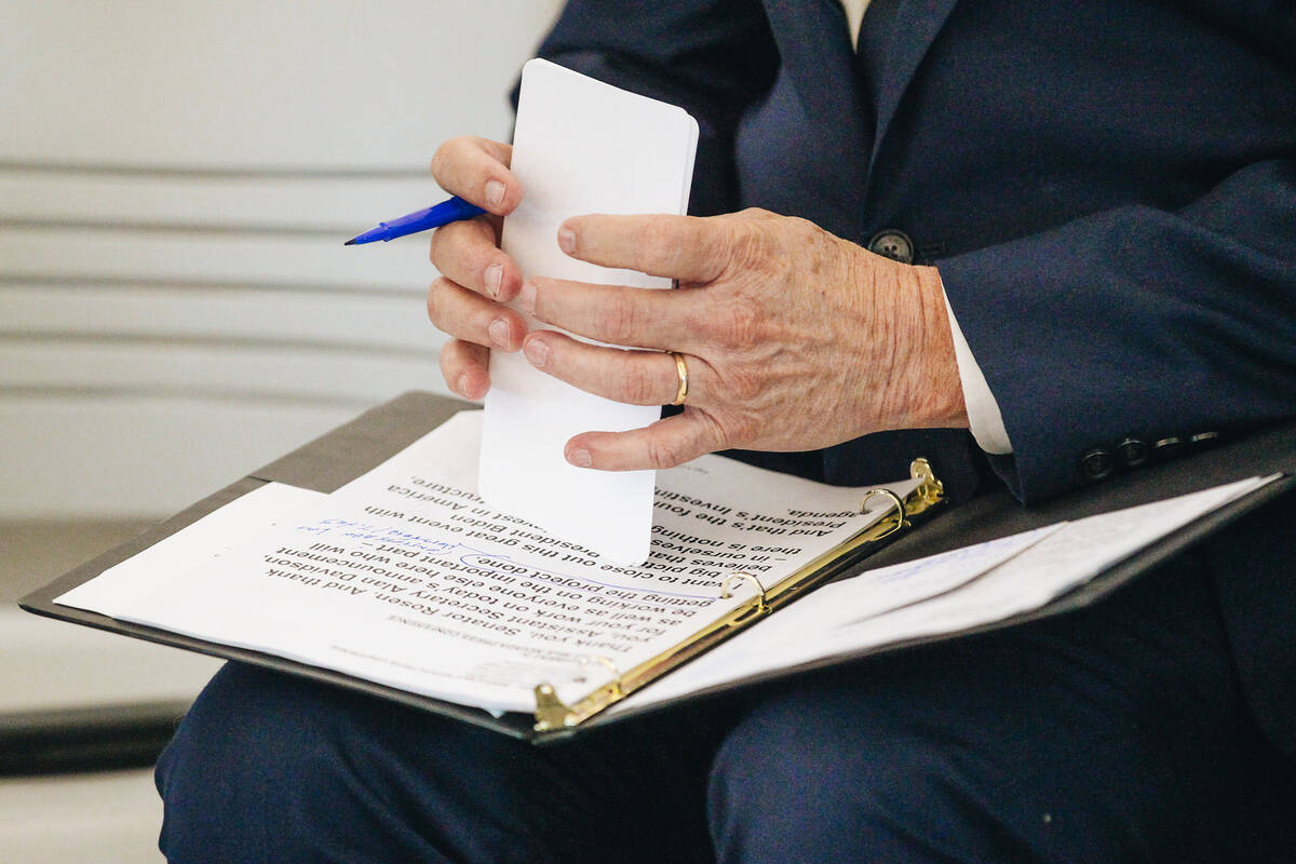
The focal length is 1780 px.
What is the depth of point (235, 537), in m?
0.752
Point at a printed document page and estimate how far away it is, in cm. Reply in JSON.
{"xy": [472, 574], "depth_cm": 72.4}
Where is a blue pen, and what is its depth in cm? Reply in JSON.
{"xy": [420, 221], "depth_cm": 73.5}
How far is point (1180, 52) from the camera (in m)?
0.755
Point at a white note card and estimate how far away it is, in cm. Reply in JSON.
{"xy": [529, 402], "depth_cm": 75.9}
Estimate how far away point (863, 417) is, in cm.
73.4
